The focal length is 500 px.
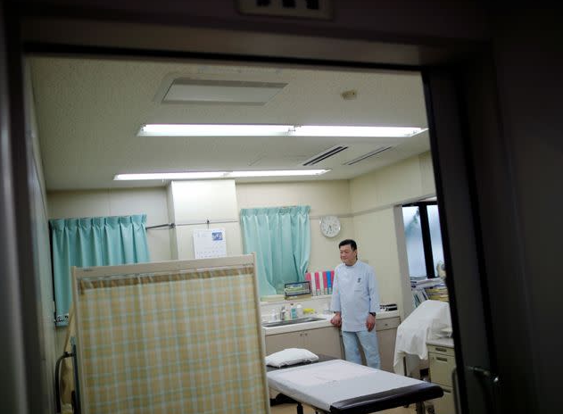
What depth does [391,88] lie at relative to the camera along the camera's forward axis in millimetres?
3189

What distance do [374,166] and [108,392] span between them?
4490 millimetres

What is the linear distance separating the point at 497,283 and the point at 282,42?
98 centimetres

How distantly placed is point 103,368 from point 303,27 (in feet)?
4.90

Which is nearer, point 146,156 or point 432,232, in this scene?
point 146,156

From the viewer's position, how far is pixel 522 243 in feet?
5.09

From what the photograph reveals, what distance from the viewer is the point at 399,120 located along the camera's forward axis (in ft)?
13.1

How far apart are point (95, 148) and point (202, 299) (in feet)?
6.99

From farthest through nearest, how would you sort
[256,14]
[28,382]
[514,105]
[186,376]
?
1. [186,376]
2. [514,105]
3. [256,14]
4. [28,382]

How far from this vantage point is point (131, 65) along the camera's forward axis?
2414mm

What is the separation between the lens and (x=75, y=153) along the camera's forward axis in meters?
3.87

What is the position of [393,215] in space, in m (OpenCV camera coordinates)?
(1.29, 0.10, 5.92)

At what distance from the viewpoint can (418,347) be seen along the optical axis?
4.70 m

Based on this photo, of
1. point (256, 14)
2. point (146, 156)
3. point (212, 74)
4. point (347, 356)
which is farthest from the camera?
point (347, 356)

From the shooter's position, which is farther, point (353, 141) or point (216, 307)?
point (353, 141)

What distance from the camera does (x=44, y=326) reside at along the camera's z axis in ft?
4.55

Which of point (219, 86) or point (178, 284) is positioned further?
point (219, 86)

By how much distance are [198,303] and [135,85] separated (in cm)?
126

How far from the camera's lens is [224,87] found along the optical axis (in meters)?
2.87

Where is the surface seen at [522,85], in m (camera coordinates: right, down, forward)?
(0.75, -0.38, 1.62)

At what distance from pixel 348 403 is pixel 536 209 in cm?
175

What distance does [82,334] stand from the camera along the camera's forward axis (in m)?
1.97

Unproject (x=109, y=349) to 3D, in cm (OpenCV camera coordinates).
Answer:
(-70, 58, 198)
